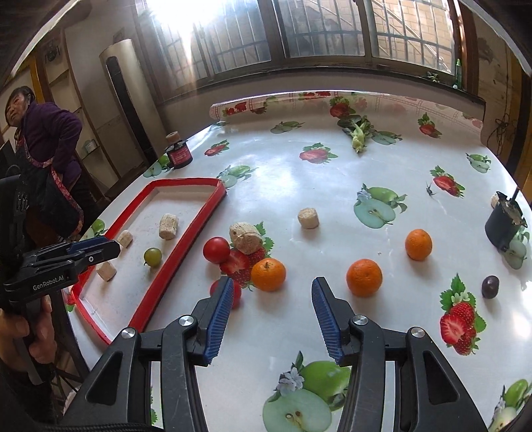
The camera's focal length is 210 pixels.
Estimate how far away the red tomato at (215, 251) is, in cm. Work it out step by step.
True size ≈ 3.2 cm
Opposite edges: (212, 262), (221, 237)
Size in pixels = √((221 − 212)² + (262 − 237)²) = 27 px
Depth = focal length × true size ÷ size in pixels = 210 × 3.2 ÷ 27 = 24.9 cm
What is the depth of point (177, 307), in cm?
21.3
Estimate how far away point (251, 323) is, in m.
0.189
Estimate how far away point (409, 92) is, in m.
0.785
